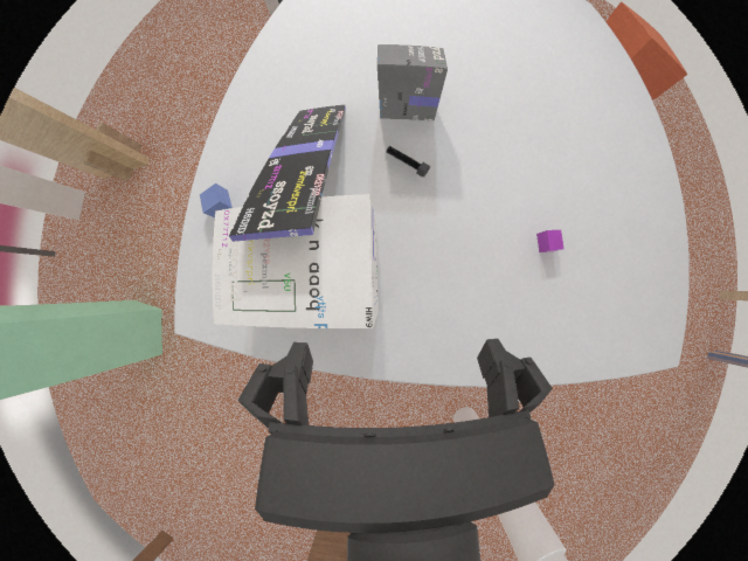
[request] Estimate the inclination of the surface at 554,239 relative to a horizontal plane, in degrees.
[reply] 2
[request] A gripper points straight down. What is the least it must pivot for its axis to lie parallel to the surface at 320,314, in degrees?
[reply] 90
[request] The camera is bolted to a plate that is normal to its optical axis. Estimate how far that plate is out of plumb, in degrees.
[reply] 87
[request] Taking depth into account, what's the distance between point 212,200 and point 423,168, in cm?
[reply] 20
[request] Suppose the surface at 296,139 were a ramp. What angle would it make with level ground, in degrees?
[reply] 31
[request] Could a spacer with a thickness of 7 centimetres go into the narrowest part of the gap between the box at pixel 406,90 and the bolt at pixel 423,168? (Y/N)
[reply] N
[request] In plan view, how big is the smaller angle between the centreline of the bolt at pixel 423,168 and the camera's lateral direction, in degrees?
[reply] 35
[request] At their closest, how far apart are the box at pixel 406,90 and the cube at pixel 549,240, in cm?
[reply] 15
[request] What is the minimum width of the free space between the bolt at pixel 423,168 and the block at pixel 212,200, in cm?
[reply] 16
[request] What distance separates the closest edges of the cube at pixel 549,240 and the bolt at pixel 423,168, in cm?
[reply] 12
